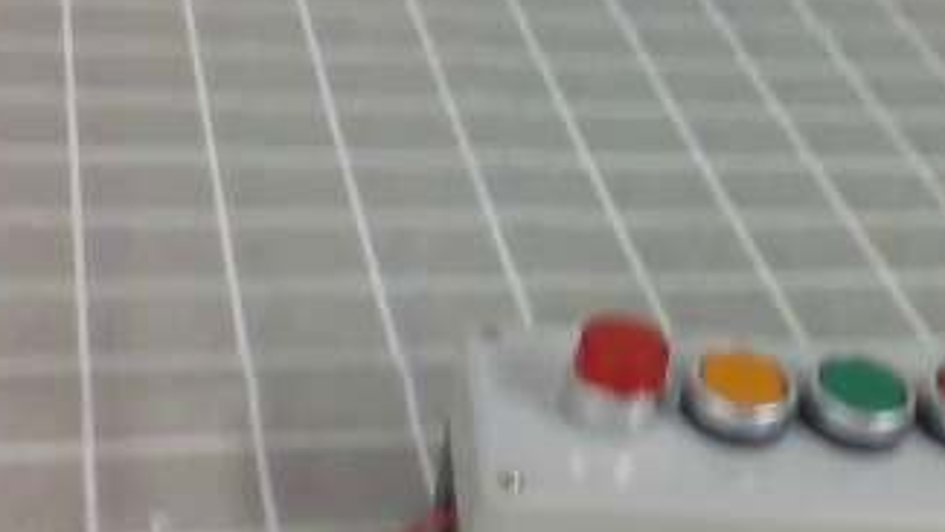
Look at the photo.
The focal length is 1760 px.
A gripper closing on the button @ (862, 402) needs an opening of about 3cm.
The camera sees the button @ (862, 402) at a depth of 45cm.
